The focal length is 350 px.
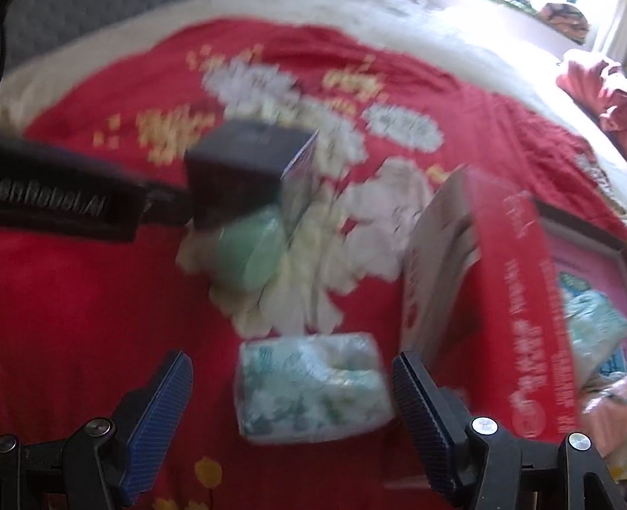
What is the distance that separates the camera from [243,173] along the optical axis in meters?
0.218

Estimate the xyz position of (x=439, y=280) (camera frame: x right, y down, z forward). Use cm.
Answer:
(6.8, 1.3, 18.0)

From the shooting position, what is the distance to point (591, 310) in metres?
0.184

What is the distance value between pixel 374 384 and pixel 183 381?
10.7 centimetres

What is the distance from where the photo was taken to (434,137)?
1.319 ft

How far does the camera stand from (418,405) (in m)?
0.090

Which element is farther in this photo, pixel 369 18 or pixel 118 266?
pixel 369 18

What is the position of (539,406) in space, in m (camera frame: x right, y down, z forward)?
(0.096, 0.062, 0.113)

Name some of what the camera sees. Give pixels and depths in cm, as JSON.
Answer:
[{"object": "pale patterned tissue pack", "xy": [313, 386], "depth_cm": 16.9}, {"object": "green packet", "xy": [249, 250], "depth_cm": 19.6}]

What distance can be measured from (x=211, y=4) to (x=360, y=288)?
0.921 m

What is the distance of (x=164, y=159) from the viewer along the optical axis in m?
0.296

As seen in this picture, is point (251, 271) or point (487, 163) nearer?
point (251, 271)

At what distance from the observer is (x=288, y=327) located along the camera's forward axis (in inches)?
8.48

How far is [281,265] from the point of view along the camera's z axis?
0.247 metres

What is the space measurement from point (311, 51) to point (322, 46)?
0.044 meters

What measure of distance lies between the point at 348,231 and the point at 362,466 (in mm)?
170

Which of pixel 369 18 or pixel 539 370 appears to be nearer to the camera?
pixel 539 370

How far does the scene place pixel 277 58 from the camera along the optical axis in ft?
1.617
